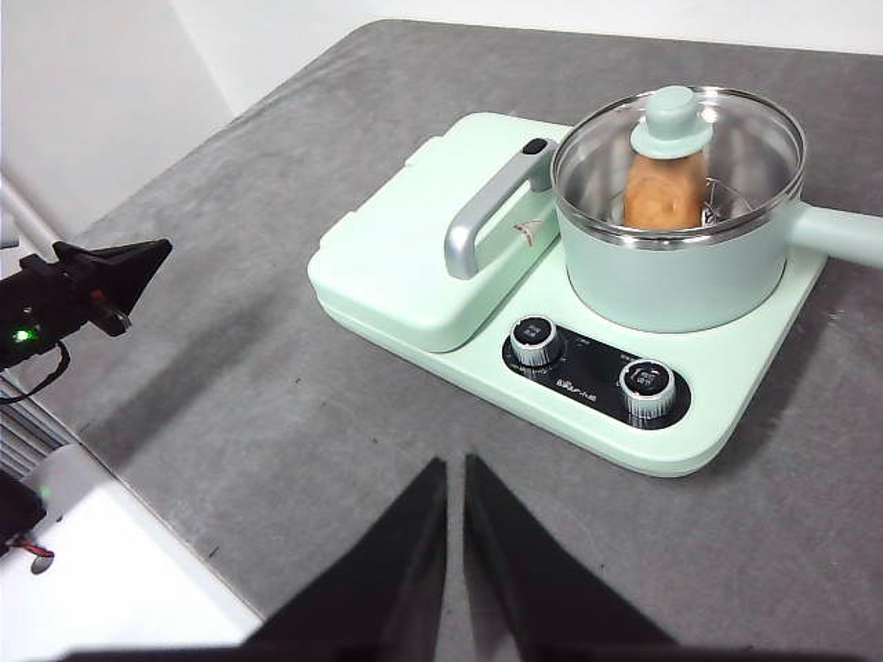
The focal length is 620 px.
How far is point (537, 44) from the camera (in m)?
0.856
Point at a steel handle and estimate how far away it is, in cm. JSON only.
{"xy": [486, 213], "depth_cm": 45.4}
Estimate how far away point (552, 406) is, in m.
0.410
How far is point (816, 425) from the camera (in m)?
0.414
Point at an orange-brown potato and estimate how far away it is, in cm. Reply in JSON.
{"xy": [661, 197], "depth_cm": 40.1}
